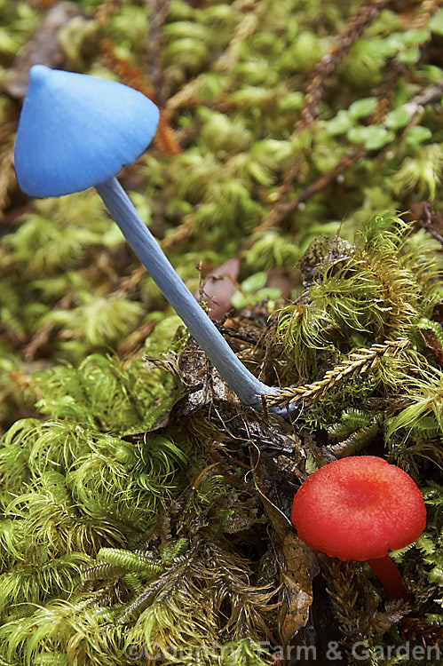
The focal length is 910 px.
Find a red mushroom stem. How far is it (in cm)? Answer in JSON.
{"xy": [389, 577], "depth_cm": 16.3}
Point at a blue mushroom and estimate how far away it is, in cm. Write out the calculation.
Pixel: (92, 155)
Opposite edges: (36, 65), (279, 411)
Apparent size = sqrt((279 - 36)^2 + (411 - 65)^2) = 423 px
Physical size ≈ 6.9 cm
Depth = focal length * physical size / apparent size = 910 * 6.9 / 423 = 14.8 cm
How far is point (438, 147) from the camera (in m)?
0.242
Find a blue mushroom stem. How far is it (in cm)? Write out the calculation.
Pixel: (181, 297)
Opposite edges: (101, 183), (259, 407)
Apparent size = sqrt((259 - 101)^2 + (407 - 183)^2) = 274 px
Physical size ≈ 5.0 cm
Depth = focal length * physical size / apparent size = 910 * 5.0 / 274 = 16.6 cm
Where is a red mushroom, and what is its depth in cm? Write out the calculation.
Pixel: (361, 514)
Opposite edges: (306, 479), (407, 544)
Apparent size = sqrt((407 - 306)^2 + (544 - 479)^2) = 120 px
Physical size ≈ 2.0 cm
Depth = focal length * physical size / apparent size = 910 * 2.0 / 120 = 15.2 cm
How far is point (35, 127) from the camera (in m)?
0.149
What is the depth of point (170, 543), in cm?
17.6
